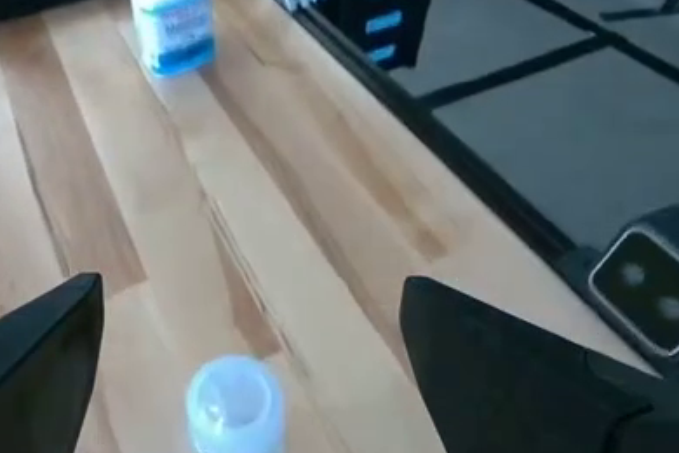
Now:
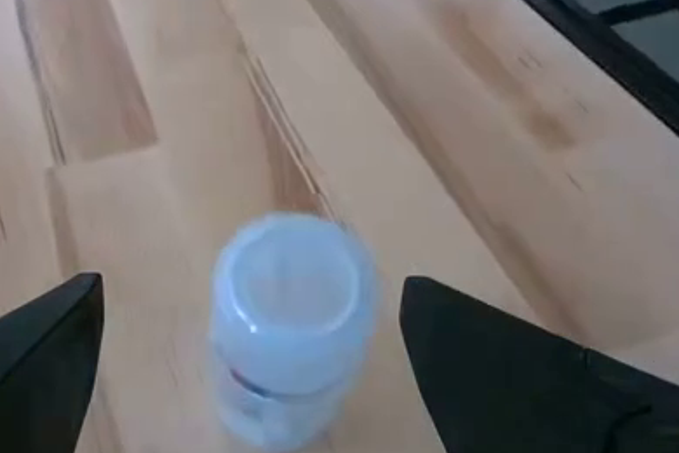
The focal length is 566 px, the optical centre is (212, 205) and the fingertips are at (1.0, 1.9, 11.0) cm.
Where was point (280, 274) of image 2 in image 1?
[226, 396]
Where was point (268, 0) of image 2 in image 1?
[221, 151]
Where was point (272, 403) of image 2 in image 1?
out of view
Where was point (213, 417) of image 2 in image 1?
out of view
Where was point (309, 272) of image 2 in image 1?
[243, 393]
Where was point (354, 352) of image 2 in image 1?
[275, 437]
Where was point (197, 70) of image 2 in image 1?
[171, 218]
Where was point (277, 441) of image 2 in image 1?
out of view
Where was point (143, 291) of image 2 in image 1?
[144, 397]
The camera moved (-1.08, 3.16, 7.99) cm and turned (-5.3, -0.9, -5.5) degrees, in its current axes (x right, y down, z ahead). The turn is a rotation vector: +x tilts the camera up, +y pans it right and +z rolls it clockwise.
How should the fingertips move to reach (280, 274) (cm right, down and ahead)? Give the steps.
In image 1: (226, 396)
Lens distortion: small
Without the rotation = (226, 396) rotated by (5.3, 0.9, 5.5) degrees = (219, 340)
Shift in y = 340 − 274 = 66 px
Pixels from centre = 340 − 205 = 135 px
Depth = (focal length × move down − pixels from centre × move ahead) / shift = (566 × 3.16 − 135 × 7.99) / 66 = (1788.56 − 1078.65) / 66 = 709.91 / 66 = 10.8 cm
Right of the camera = (x − centre x) × depth / focal length = (280 − 212) × 10.8 / 566 = 1.3 cm
Down from the camera = (y − centre y) × depth / focal length = (274 − 205) × 10.8 / 566 = 1.3 cm
Offset = (right, down, depth) − fingertips = (1.3, 1.3, 10.8) − (1.0, 1.9, 11.0) = (0.3, -0.6, -0.2) cm
Is that point where the fingertips would close? yes
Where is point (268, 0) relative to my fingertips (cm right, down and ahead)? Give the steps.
In image 1: (221, 151)
Lens distortion: small
Without the rotation = (221, 151) rotated by (5.3, 0.9, 5.5) degrees = (238, 99)
Shift in y = 99 − 0 = 99 px
Pixels from centre = 99 − 205 = -106 px
Depth = (focal length × move down − pixels from centre × move ahead) / shift = (566 × 3.16 − (-106) × 7.99) / 99 = (1788.56 − (-846.94)) / 99 = 2635.5 / 99 = 26.6 cm
Right of the camera = (x − centre x) × depth / focal length = (268 − 212) × 26.6 / 566 = 2.6 cm
Down from the camera = (y − centre y) × depth / focal length = (0 − 205) × 26.6 / 566 = -9.6 cm
Offset = (right, down, depth) − fingertips = (2.6, -9.6, 26.6) − (1.0, 1.9, 11.0) = (1.6, -11.5, 15.6) cm
Is that point where the fingertips would close? no
